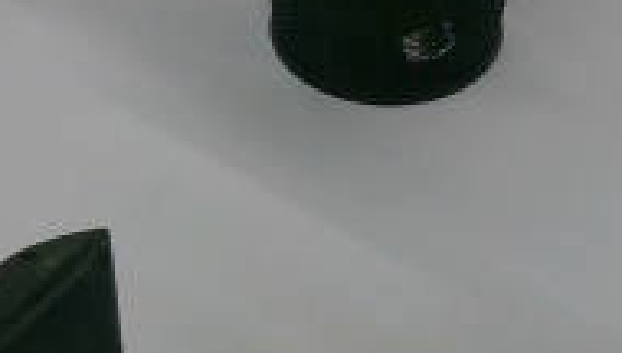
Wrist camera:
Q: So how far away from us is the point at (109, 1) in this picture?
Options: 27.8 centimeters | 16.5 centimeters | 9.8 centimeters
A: 27.8 centimeters
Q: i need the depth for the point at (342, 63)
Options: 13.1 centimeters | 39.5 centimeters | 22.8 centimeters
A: 22.8 centimeters
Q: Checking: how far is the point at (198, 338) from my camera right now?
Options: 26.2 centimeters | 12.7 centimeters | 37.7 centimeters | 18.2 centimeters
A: 18.2 centimeters
